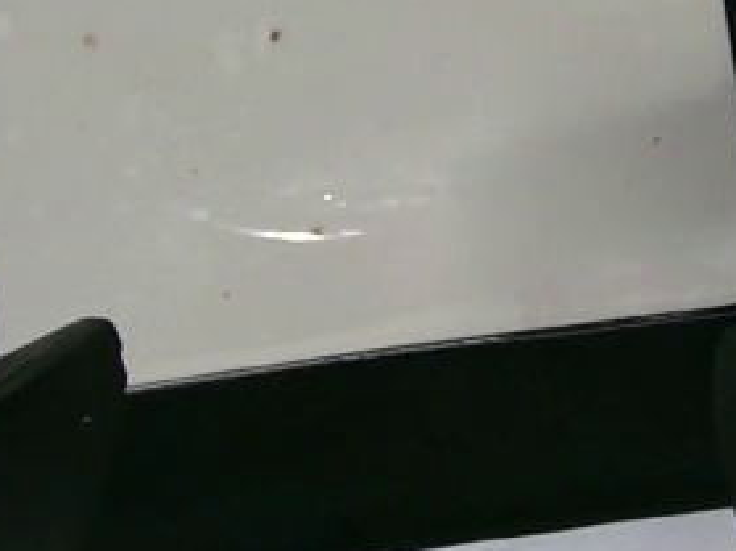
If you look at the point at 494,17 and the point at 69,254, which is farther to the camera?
the point at 69,254

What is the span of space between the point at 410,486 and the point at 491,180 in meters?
0.091

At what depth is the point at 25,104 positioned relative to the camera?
0.289 meters

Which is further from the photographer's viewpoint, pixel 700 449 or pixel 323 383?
pixel 323 383

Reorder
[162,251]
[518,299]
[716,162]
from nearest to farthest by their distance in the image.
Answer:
1. [716,162]
2. [518,299]
3. [162,251]

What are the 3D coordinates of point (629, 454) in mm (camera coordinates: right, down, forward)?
(69, 48, 273)

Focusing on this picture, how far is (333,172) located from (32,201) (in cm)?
8.6

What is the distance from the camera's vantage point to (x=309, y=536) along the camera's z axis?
0.306 meters

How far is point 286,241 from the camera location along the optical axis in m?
0.280

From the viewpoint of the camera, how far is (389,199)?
270 mm

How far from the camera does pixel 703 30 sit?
0.771 ft

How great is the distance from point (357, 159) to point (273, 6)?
0.148ft

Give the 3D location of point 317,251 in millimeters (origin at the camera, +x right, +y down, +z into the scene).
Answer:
(-13, -7, 278)

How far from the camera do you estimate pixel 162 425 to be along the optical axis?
0.309 meters

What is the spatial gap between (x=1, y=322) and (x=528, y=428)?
14.9cm

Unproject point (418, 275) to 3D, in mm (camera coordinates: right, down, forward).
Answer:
(13, 0, 271)

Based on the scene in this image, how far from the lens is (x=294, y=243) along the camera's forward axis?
0.280 meters

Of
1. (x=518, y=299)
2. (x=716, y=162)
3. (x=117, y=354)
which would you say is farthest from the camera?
(x=518, y=299)

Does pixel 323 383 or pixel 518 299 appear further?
pixel 323 383

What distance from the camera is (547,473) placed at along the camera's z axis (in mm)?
281

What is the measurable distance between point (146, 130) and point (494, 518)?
0.143 m

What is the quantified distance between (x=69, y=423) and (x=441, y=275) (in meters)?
0.145

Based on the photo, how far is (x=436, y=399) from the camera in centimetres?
28.4
